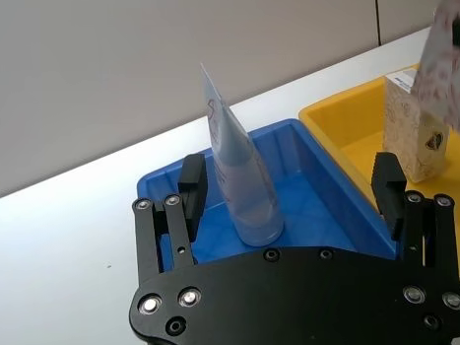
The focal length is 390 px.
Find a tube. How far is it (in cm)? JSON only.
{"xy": [232, 178], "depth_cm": 31.7}
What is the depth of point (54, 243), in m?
0.411
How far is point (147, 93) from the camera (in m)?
0.535
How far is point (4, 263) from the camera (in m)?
0.396
